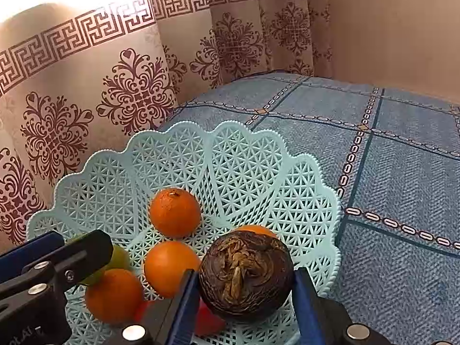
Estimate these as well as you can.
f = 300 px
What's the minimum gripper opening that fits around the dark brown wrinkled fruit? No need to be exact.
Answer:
Around 4 centimeters
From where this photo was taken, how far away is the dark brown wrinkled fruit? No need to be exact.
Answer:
Around 11 centimeters
